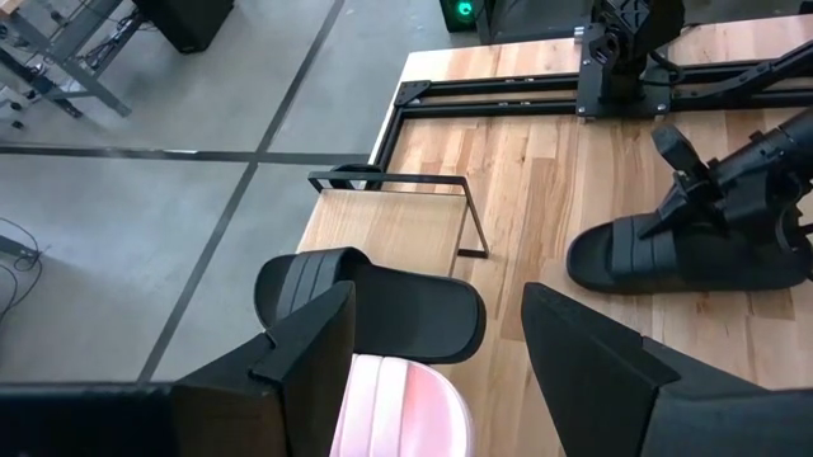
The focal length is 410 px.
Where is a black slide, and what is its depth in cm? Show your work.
Location: (419, 310)
Edge pixels: (358, 351), (381, 267)
Size in pixels = sqrt((381 - 358)**2 + (351 - 267)**2) = 87 px
True size ~ 8.5 cm
Distance from the camera = focal length * true size / size in pixels = 410 * 8.5 / 87 = 40.1 cm
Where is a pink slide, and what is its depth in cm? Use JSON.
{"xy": [404, 419], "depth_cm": 32.2}
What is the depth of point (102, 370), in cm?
185.1
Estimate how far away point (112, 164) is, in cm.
269.6
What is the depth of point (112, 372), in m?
1.82
